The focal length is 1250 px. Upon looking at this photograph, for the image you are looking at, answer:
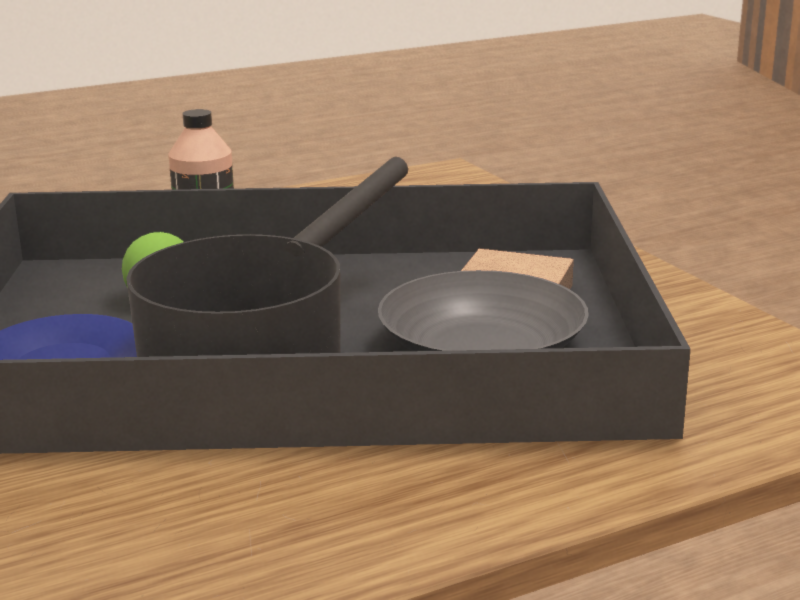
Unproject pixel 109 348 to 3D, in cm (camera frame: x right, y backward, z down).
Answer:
(-25.1, -107.8, 4.2)

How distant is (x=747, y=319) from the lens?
1.14 m

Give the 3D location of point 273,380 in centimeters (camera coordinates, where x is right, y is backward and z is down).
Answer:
(-9.2, -91.2, 5.9)

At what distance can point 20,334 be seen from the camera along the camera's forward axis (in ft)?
3.57

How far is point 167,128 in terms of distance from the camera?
4920 mm

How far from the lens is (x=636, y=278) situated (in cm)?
107.0

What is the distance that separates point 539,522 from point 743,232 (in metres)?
3.08

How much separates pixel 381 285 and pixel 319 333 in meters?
0.25

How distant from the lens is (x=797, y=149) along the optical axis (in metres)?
4.55

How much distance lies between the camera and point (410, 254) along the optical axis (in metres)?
1.29

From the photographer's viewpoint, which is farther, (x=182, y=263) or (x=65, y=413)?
(x=182, y=263)

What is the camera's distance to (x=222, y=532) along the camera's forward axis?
2.726 ft

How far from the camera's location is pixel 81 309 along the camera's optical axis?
117.1 centimetres

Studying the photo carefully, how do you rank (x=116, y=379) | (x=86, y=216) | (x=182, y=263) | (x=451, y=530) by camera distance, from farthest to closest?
(x=86, y=216)
(x=182, y=263)
(x=116, y=379)
(x=451, y=530)

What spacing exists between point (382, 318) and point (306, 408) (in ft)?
0.51

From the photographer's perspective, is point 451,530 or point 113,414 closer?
point 451,530

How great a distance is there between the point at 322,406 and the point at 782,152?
3920 millimetres
